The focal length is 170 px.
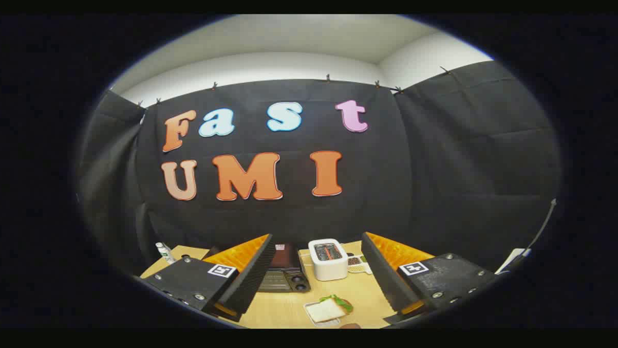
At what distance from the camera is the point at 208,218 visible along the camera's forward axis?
0.849 meters

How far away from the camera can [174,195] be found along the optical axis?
81.9 centimetres

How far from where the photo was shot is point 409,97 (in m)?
1.000

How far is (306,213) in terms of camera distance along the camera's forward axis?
0.924 meters

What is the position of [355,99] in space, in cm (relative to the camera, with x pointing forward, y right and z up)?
(100.5, 30.4, 58.1)

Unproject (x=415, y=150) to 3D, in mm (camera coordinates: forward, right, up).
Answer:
(991, 737, 195)

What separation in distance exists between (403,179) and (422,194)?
180 millimetres

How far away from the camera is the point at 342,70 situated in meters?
1.592

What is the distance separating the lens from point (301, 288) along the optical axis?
0.475m

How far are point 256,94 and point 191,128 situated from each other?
1.594 ft

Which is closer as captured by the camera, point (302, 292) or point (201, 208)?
point (302, 292)

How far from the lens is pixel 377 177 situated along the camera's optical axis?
99.2 centimetres

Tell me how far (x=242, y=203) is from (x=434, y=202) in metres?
1.186

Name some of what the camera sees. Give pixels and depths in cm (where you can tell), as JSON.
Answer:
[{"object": "small bottle", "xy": [165, 252]}, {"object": "white pop-up toaster", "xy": [327, 258], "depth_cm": 57.9}, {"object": "wooden table", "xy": [287, 308]}, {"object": "dark toaster oven", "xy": [284, 273], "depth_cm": 48.8}]

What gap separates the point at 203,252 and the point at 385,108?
1.642 meters

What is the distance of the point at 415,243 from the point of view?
0.925m

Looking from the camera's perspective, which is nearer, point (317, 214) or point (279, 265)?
point (279, 265)
